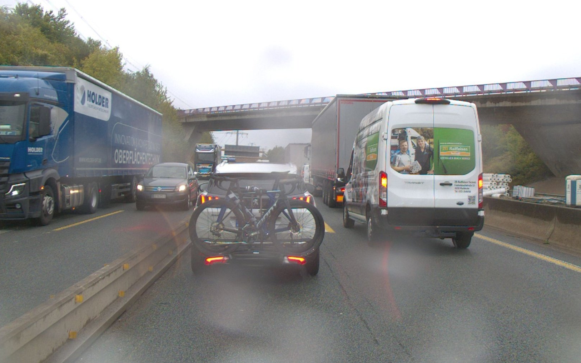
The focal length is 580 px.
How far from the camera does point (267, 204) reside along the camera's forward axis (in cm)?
717

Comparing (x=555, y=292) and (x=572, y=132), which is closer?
(x=555, y=292)

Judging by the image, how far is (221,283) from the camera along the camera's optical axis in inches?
268

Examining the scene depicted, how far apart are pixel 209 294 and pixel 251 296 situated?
1.61ft

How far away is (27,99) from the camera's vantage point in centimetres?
1447

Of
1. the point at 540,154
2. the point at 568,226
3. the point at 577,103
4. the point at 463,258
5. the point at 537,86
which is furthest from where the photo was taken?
the point at 540,154

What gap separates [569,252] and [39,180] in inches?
477

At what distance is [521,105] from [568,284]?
4881 cm

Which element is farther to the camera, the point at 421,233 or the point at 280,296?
the point at 421,233

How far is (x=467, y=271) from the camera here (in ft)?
32.8

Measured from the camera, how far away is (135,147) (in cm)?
2318

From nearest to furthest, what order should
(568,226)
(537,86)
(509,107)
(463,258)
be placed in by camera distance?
(463,258) → (568,226) → (537,86) → (509,107)

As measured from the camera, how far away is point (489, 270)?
898cm

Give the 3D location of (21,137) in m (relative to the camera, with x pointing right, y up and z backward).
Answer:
(-6.65, 1.04, -14.29)

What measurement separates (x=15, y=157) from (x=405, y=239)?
966cm

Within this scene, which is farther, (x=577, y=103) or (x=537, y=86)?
(x=537, y=86)

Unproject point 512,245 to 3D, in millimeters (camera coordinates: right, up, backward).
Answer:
(4632, -1269, -12047)

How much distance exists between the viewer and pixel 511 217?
15009 millimetres

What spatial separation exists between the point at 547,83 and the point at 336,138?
38070mm

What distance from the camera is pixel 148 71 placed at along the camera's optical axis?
60892mm

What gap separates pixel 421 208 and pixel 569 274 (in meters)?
2.63

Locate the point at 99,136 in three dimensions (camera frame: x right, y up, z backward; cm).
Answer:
(-608, 136, -1841)

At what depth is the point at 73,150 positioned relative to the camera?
53.4ft
